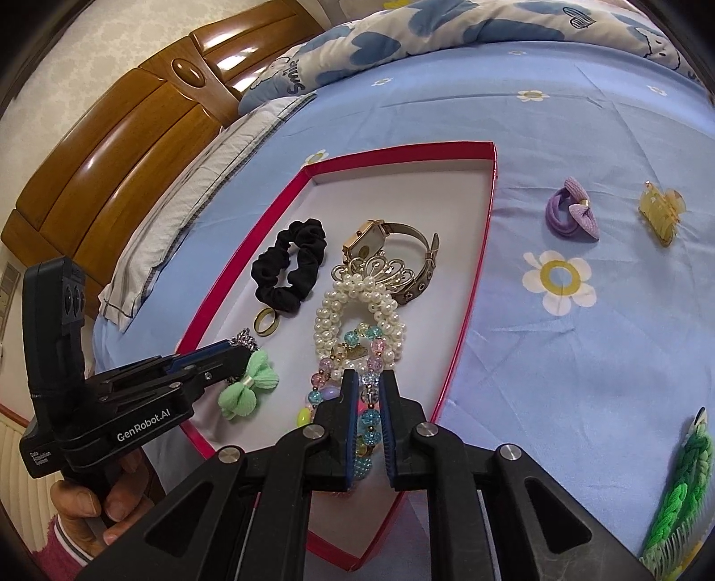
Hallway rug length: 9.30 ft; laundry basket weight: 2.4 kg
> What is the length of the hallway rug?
9.30 ft
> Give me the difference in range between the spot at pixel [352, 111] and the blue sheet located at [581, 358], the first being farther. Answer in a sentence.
It's 29.6 cm farther away.
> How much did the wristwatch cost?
I can't tell the watch's price from the photo.
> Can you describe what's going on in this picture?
Hand-held grippers are reaching over a shallow red-edged box of jewelry and hair accessories, including a watch, pearly beads and a black scrunchie, on a bed with a blue floral sheet.
